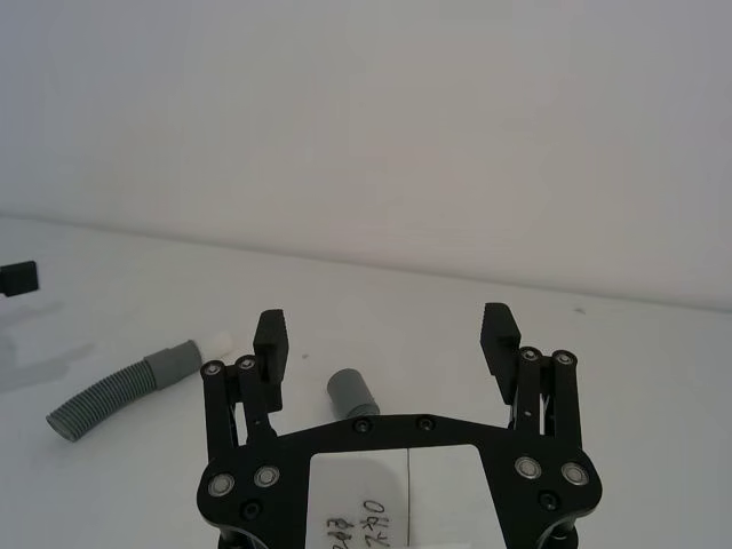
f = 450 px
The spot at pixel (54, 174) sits 50.1 cm from the camera.
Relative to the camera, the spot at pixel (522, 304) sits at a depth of 43.1 cm.
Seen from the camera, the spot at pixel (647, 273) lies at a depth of 42.7 cm.
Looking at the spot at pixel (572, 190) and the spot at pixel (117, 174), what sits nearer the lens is the spot at pixel (572, 190).
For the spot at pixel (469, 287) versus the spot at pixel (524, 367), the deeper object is the spot at pixel (469, 287).
